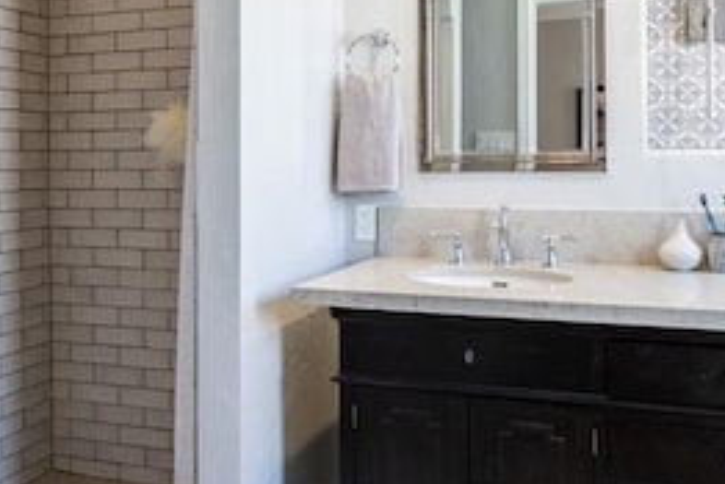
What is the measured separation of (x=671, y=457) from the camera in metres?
1.85

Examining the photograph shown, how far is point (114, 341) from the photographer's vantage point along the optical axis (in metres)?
3.08

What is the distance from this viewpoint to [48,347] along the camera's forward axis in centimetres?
314

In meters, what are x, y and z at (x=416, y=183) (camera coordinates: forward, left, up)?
(2.63, -0.17, 0.20)

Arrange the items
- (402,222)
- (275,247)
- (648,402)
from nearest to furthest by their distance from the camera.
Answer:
(648,402), (275,247), (402,222)

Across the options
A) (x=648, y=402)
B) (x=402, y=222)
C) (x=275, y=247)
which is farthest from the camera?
(x=402, y=222)

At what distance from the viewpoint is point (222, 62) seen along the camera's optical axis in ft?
6.65

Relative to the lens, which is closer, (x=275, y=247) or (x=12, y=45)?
(x=275, y=247)

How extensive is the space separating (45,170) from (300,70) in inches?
50.4

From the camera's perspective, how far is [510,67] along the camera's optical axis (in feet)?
8.23

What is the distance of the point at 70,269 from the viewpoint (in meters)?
3.12

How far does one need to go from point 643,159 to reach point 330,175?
948 mm

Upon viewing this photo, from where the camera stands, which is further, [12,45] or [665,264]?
[12,45]

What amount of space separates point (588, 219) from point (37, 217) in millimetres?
1978

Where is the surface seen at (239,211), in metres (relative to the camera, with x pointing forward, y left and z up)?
(2.04, 0.30, 0.08)

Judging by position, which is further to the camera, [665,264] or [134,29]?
[134,29]

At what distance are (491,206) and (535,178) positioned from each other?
161 millimetres

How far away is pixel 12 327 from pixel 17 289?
14 cm

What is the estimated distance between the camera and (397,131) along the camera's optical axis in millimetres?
2509

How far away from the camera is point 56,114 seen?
10.1 feet

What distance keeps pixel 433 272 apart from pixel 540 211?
0.39 metres

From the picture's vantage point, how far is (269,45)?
2.15 m

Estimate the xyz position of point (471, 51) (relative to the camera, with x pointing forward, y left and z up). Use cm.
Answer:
(254, -35, 61)
